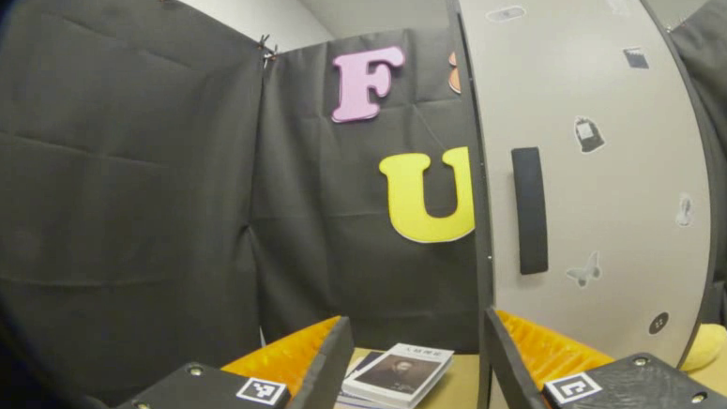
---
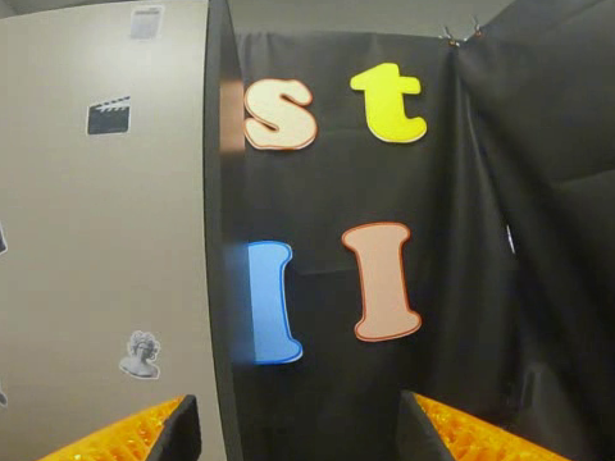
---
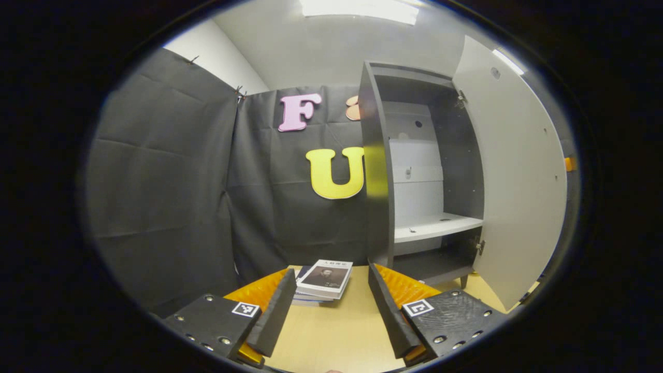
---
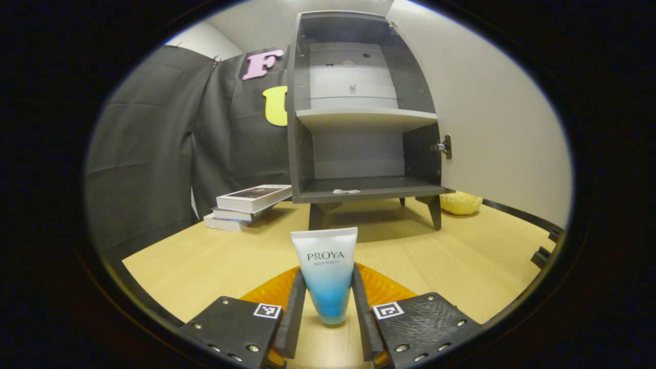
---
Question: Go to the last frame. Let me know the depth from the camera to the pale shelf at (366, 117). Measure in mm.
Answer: 359

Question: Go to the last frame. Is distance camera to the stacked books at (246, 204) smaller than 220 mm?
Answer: No

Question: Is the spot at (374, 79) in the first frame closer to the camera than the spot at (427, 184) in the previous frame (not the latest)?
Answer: No

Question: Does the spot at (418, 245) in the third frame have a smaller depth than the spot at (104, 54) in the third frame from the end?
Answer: No

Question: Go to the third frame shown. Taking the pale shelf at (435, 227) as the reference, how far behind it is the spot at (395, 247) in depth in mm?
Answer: 218

